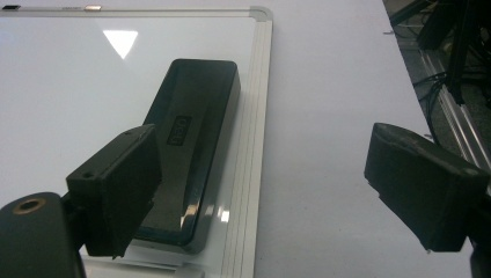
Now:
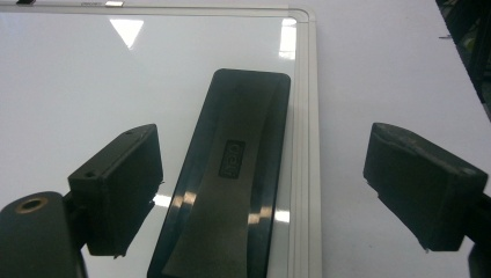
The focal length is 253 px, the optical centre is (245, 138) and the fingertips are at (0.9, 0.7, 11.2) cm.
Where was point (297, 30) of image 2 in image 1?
[255, 28]
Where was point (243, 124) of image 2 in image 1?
[191, 103]
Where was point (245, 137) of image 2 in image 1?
[192, 113]
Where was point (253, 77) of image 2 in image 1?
[203, 64]
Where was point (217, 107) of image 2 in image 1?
[170, 89]
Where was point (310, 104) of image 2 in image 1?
[260, 90]
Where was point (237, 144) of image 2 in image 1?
[185, 118]
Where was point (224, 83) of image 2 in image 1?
[178, 70]
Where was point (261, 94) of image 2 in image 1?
[208, 78]
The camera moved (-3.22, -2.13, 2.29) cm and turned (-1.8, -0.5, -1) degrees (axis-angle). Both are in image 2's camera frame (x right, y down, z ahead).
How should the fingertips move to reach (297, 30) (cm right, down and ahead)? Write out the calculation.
In image 1: (255, 28)
Lens distortion: small
Corrected for the turn = (255, 28) rotated by (1.8, 0.5, 1) degrees = (259, 19)
Parallax in x = 259 - 297 = -38 px
Pixels from centre = 259 - 245 = 14 px
Depth = (focal length · move right - pixels from centre · move ahead) / parallax = (253 · (-3.22) - 14 · 2.29) / (-38) = (-814.66 - 32.06) / (-38) = -846.72 / (-38) = 22.3 cm
Right of the camera = (x - centre x) · depth / focal length = (297 - 245) · 22.3 / 253 = 4.6 cm
Down from the camera = (y - centre y) · depth / focal length = (30 - 138) · 22.3 / 253 = -9.5 cm
Offset = (right, down, depth) - fingertips = (4.6, -9.5, 22.3) - (0.9, 0.7, 11.2) = (3.7, -10.2, 11.1) cm
Between the fingers? no
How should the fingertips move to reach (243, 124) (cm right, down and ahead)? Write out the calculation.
In image 1: (191, 103)
Lens distortion: small
Corrected for the turn = (191, 103) rotated by (1.8, 0.5, 1) degrees = (194, 94)
Parallax in x = 194 - 243 = -49 px
Pixels from centre = 194 - 245 = -51 px
Depth = (focal length · move right - pixels from centre · move ahead) / parallax = (253 · (-3.22) - (-51) · 2.29) / (-49) = (-814.66 - (-116.79)) / (-49) = -697.87 / (-49) = 14.2 cm
Right of the camera = (x - centre x) · depth / focal length = (243 - 245) · 14.2 / 253 = -0.1 cm
Down from the camera = (y - centre y) · depth / focal length = (124 - 138) · 14.2 / 253 = -0.8 cm
Offset = (right, down, depth) - fingertips = (-0.1, -0.8, 14.2) - (0.9, 0.7, 11.2) = (-1.0, -1.5, 3.0) cm
Between the fingers? no
